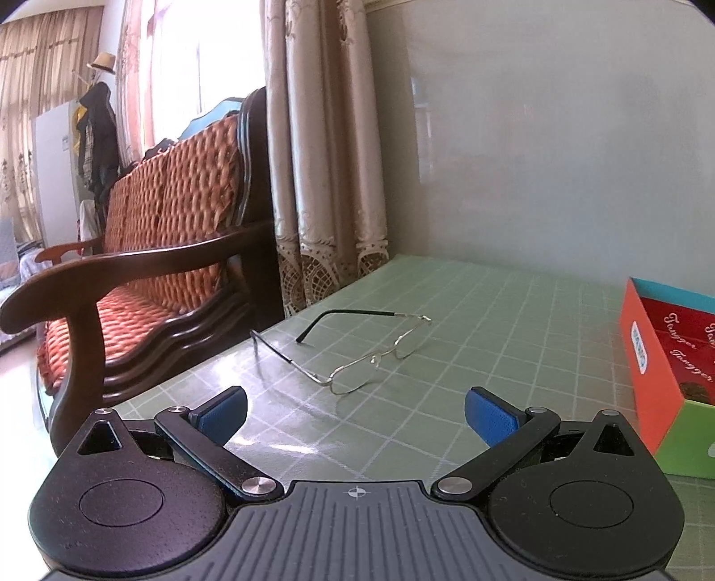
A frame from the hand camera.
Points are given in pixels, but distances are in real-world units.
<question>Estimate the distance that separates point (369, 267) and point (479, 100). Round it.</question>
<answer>14 in</answer>
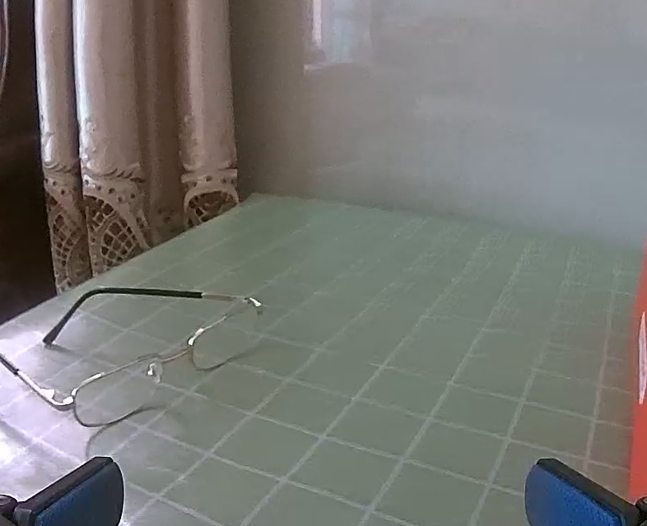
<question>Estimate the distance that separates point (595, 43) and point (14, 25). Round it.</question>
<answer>25 in</answer>
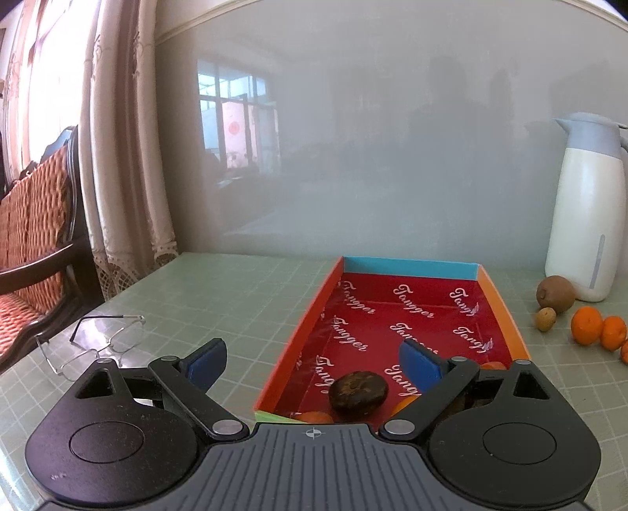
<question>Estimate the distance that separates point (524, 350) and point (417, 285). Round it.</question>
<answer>7 in</answer>
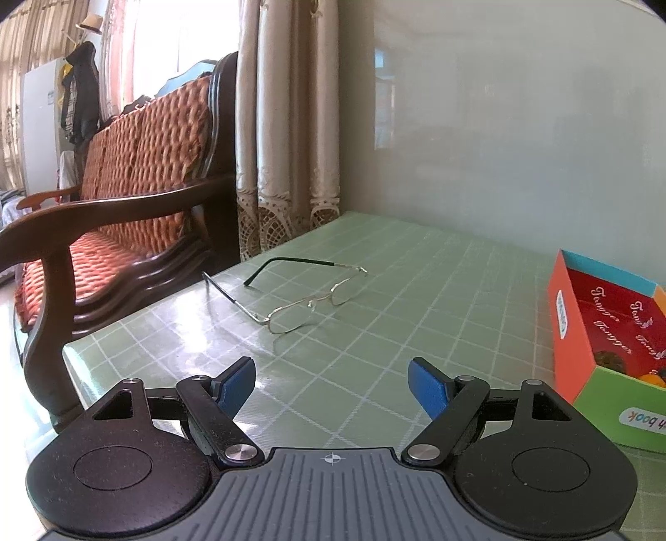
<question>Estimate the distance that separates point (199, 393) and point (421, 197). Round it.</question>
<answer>22 in</answer>
